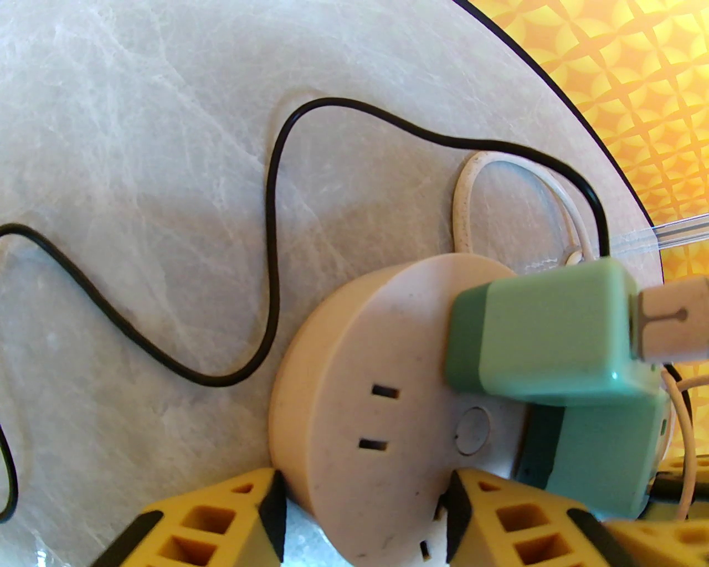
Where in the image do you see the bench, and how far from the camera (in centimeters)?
(139, 139), 8.5 centimeters

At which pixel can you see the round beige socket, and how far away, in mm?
[376, 388], 84 mm

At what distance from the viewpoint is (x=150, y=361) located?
8.1 centimetres

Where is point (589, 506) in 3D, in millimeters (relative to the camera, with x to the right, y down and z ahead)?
(64, 57, 72)

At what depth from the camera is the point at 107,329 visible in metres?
0.076

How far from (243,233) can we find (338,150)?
4.7cm

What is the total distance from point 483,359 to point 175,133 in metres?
0.102

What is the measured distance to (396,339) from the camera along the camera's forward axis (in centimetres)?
8.5

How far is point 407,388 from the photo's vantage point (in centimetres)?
8.5

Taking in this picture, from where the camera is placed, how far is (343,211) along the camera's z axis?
0.391 feet

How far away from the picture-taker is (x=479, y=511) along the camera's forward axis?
0.212 ft

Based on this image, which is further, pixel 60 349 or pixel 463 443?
pixel 463 443

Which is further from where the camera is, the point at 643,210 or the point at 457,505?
the point at 643,210

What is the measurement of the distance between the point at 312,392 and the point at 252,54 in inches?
4.52

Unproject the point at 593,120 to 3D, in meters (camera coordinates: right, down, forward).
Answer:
(0.284, -0.209, 0.331)

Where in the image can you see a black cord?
[270, 222]

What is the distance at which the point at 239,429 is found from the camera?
0.300 ft

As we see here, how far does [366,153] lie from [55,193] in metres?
0.106

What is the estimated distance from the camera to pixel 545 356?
6.3 centimetres

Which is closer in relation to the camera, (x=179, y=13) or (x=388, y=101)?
(x=179, y=13)
